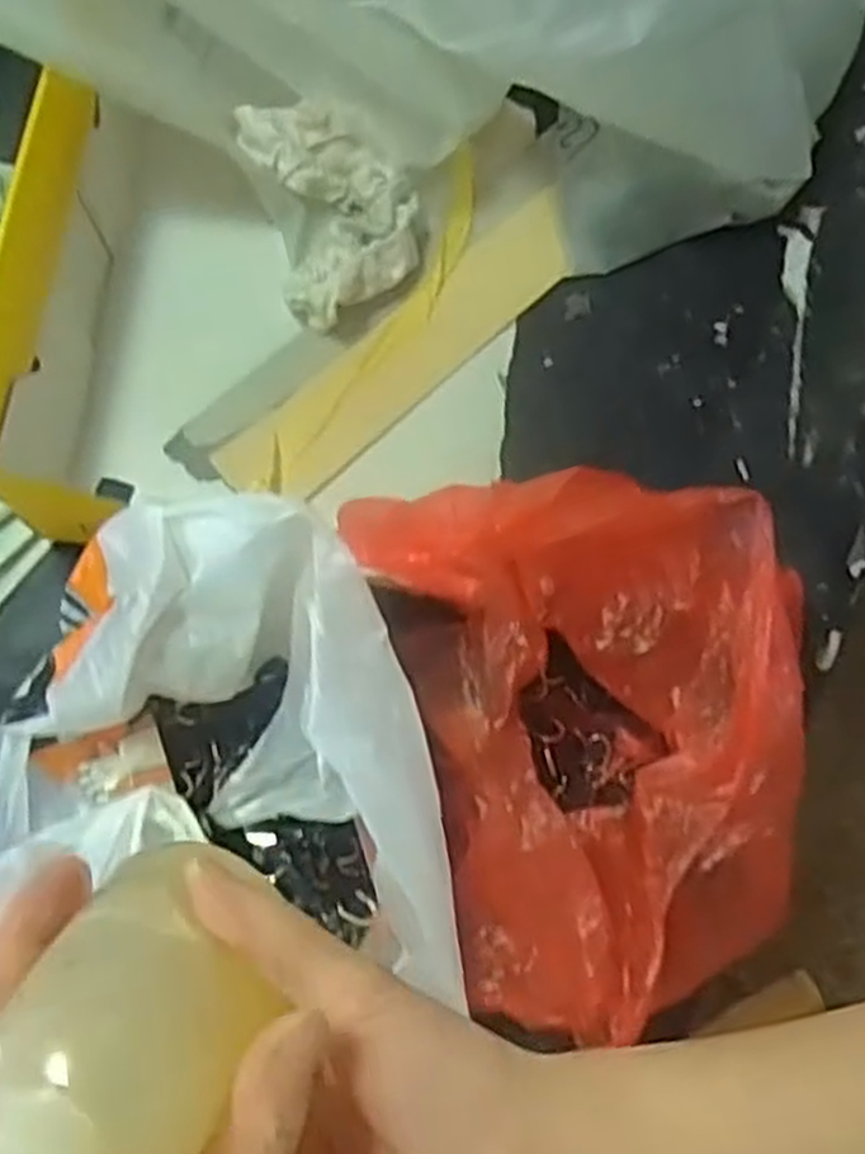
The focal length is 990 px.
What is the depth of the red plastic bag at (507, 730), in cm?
43.2
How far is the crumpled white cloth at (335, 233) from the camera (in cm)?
55.3
